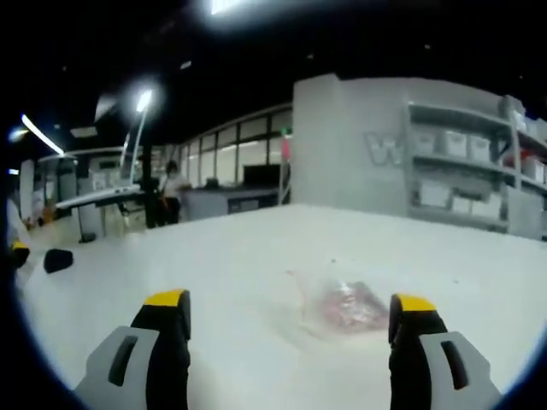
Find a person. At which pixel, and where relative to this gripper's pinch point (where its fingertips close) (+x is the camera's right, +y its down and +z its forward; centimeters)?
[171,192], offset (-173.8, -34.7, 220.9)

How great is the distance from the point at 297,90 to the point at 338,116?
2.753ft

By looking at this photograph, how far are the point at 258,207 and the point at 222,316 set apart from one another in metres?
2.276

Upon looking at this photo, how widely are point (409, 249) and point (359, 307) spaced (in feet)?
1.006

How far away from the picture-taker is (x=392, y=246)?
39.5 centimetres

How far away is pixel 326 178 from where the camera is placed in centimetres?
252.3

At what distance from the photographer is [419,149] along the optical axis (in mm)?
1525

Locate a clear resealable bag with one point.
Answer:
(344,306)

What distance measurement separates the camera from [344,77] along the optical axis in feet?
7.058

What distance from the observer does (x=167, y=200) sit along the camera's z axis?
2300 millimetres

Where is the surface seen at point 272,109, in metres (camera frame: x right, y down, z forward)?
(-0.289, -2.171, 3.412)

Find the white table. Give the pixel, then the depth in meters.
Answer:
[214, 273], 0.260 meters

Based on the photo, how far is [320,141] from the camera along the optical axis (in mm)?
2466

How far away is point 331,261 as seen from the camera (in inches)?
12.76

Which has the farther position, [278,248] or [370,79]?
[370,79]

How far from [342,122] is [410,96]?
1186 millimetres

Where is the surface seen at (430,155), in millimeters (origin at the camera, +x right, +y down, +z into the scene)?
(1481, -575, 1357)

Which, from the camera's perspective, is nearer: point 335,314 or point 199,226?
point 335,314

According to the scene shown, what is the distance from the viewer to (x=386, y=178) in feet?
3.692

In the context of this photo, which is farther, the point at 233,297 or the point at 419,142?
the point at 419,142
